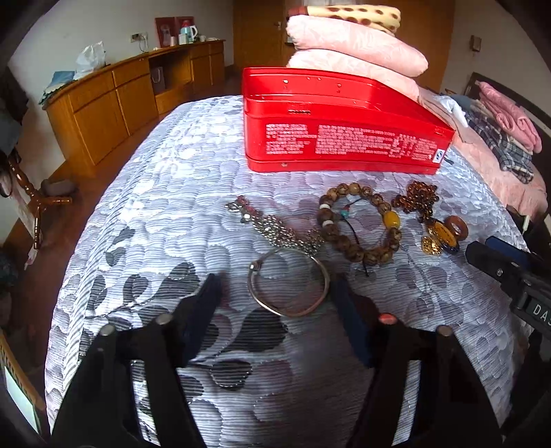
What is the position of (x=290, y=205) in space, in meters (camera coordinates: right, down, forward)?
(0.010, -0.016, 0.168)

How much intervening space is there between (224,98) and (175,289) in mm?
375

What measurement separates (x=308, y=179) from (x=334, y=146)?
0.128 feet

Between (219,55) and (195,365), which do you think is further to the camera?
(219,55)

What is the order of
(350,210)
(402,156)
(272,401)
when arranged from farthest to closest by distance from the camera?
(402,156), (350,210), (272,401)

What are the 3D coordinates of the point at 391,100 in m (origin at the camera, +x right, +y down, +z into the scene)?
(0.197, -0.217, 0.279)

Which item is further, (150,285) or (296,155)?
(296,155)

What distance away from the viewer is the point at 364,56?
2.103 feet

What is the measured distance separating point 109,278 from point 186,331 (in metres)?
0.10

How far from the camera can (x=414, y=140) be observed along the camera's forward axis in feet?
0.58

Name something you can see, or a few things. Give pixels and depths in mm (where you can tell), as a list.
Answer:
- red tin (344, 138): 172 mm
- silver bangle (288, 282)
- grey quilted bedspread (172, 179): 185 mm
- silver chain (276, 231)

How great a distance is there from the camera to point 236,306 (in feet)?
0.37

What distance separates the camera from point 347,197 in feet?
0.58

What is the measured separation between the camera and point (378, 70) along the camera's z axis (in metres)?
0.68

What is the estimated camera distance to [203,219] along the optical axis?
15.3cm

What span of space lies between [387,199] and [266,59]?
4037mm

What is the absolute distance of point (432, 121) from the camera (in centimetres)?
20.5

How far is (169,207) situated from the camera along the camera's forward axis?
0.16 m
